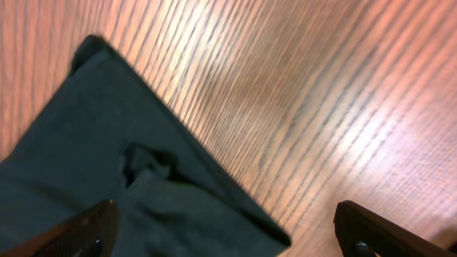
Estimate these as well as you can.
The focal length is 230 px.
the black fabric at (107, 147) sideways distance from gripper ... left: 4.5 inches
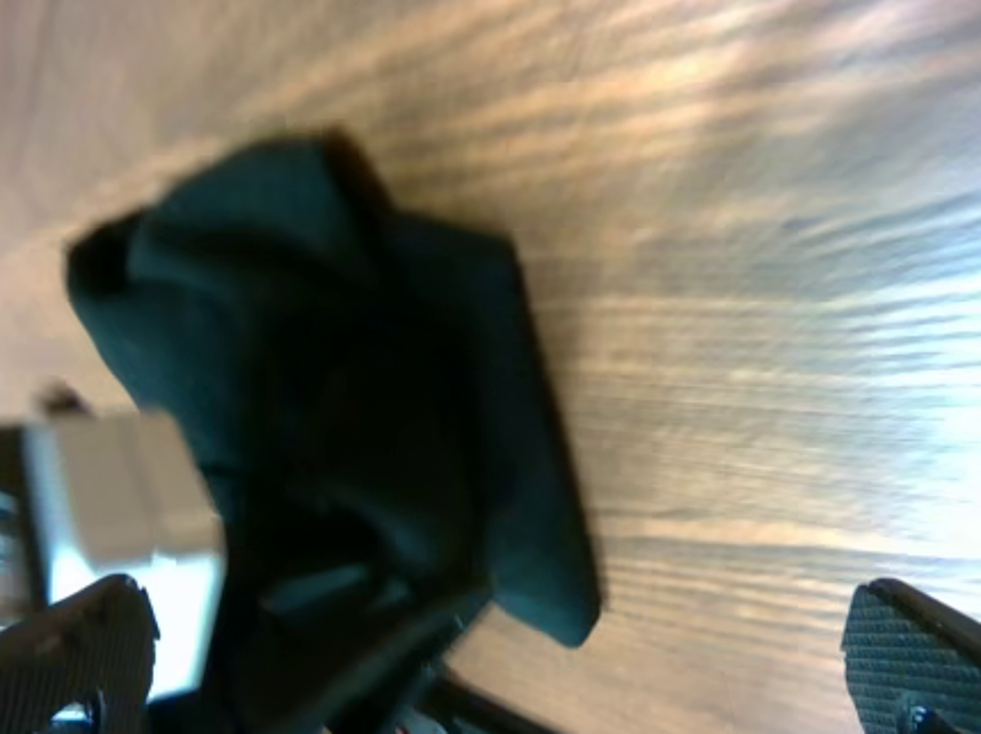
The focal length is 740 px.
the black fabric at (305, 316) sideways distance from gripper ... left: 2.4 inches
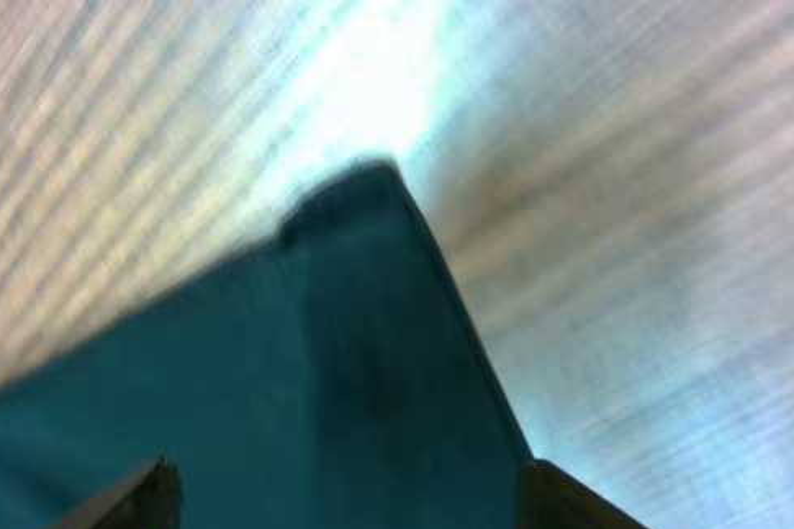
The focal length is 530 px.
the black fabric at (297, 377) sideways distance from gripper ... left: 0.6 inches
